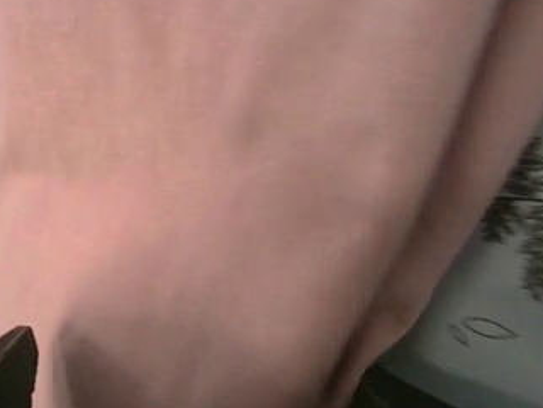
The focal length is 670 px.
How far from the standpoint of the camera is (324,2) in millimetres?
100

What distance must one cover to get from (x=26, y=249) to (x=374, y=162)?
0.344ft

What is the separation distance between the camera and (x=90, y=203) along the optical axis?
147 millimetres

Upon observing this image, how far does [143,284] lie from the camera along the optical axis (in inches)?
5.16

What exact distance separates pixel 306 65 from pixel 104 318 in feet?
0.230

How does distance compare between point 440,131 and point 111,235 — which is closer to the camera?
point 440,131

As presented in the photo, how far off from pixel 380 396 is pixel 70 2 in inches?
4.03

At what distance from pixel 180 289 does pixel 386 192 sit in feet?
0.150

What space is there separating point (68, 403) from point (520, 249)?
100mm

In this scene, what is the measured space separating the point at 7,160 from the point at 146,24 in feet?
0.217

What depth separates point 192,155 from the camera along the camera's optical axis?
123mm

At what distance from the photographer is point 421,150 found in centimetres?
9.6

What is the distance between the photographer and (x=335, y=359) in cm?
11.1

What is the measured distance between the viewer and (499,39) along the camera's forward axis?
0.314 feet

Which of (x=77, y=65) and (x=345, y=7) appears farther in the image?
(x=77, y=65)

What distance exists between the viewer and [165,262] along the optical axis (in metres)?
0.127

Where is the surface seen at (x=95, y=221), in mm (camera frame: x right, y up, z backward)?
(-39, -4, -145)

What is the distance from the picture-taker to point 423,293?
0.111 metres

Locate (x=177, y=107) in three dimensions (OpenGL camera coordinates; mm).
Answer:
(-18, 18, -126)

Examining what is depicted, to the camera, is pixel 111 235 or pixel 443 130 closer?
pixel 443 130

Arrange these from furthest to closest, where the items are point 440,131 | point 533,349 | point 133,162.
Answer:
point 133,162, point 533,349, point 440,131

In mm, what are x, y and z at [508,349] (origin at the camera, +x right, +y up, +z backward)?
(40, -25, -120)

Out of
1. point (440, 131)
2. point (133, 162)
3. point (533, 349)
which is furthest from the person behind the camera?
point (133, 162)
